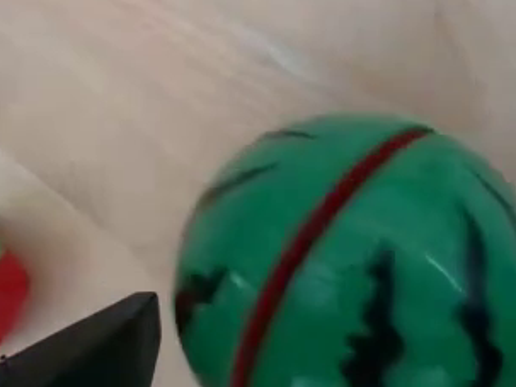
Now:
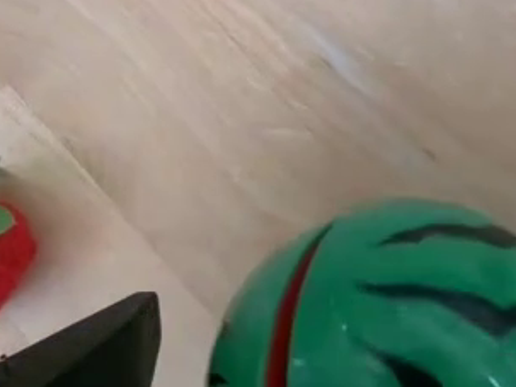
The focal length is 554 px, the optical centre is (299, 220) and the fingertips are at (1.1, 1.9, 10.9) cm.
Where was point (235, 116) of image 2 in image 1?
[193, 122]
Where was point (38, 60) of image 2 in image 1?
[0, 102]
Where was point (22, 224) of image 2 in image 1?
[12, 254]
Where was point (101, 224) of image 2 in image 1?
[86, 246]
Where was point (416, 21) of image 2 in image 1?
[339, 6]
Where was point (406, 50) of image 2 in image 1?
[335, 33]
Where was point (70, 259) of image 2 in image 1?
[63, 284]
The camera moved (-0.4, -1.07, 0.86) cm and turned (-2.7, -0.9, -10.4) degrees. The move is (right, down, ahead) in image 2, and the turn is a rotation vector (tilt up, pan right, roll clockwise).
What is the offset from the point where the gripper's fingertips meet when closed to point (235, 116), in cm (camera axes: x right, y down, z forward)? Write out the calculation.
In image 1: (193, 122)
Lens distortion: small
Corrected for the turn = (193, 122) rotated by (2.7, 0.9, 10.4) degrees = (223, 78)
Parallax in y = 78 - 116 = -38 px
Pixels from centre = 78 - 220 = -142 px
Depth = (focal length · move down - pixels from centre · move ahead) / parallax = (554 · (-1.07) - (-142) · 0.86) / (-38) = (-592.78 - (-122.12)) / (-38) = -470.66 / (-38) = 12.4 cm
Right of the camera = (x - centre x) · depth / focal length = (235 - 299) · 12.4 / 554 = -1.4 cm
Down from the camera = (y - centre y) · depth / focal length = (116 - 220) · 12.4 / 554 = -2.3 cm
From the fingertips = (right, down, depth) - fingertips = (-1.4, -2.3, 12.4) - (1.1, 1.9, 10.9) = (-2.5, -4.2, 1.5) cm
Would the fingertips close on that exact spot? no
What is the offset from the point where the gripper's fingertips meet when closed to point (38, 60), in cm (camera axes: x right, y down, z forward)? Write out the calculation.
In image 1: (0, 102)
Lens distortion: small
Corrected for the turn = (0, 102) rotated by (2.7, 0.9, 10.4) degrees = (36, 24)
Parallax in y = 24 - 60 = -36 px
Pixels from centre = 24 - 220 = -196 px
Depth = (focal length · move down - pixels from centre · move ahead) / parallax = (554 · (-1.07) - (-196) · 0.86) / (-36) = (-592.78 - (-168.56)) / (-36) = -424.22 / (-36) = 11.8 cm
Right of the camera = (x - centre x) · depth / focal length = (38 - 299) · 11.8 / 554 = -5.6 cm
Down from the camera = (y - centre y) · depth / focal length = (60 - 220) · 11.8 / 554 = -3.4 cm
From the fingertips = (right, down, depth) - fingertips = (-5.6, -3.4, 11.8) - (1.1, 1.9, 10.9) = (-6.7, -5.3, 0.9) cm
Would the fingertips close on that exact spot? no
